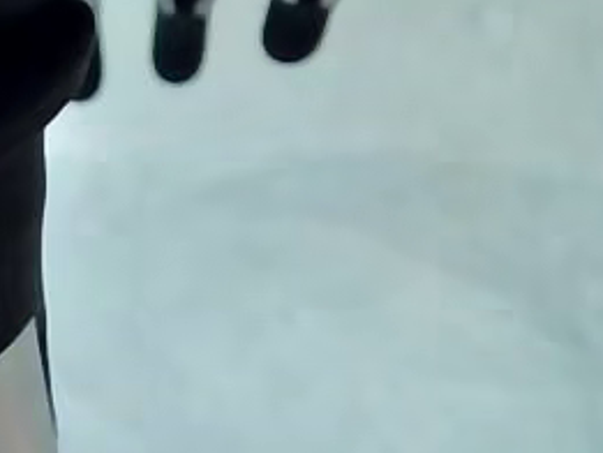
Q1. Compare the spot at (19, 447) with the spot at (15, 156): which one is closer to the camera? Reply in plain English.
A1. The spot at (15, 156).

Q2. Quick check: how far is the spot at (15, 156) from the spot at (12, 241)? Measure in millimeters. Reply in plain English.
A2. Best guess: 11 mm.

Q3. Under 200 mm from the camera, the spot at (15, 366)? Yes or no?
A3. yes

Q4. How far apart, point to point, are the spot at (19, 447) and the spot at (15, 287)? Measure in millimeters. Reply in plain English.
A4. Roughly 24 mm.

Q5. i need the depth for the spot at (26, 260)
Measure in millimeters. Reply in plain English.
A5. It's 75 mm away.

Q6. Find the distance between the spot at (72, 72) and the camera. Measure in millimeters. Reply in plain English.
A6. The spot at (72, 72) sits about 63 mm away.

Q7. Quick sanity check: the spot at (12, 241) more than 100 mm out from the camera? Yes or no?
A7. no

